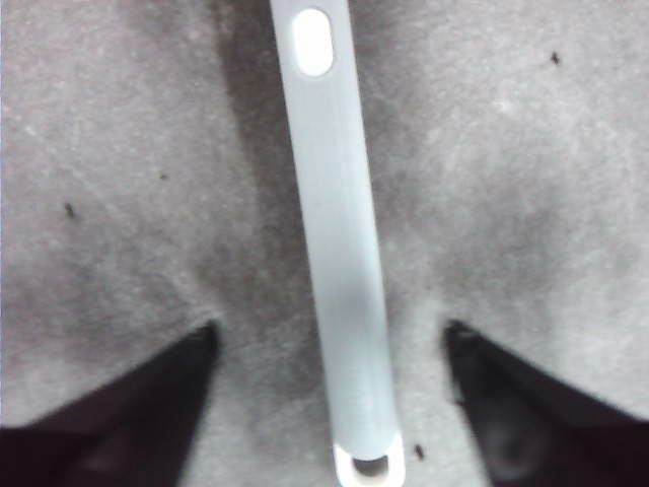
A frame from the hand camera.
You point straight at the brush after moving 2 mm right and 25 mm up.
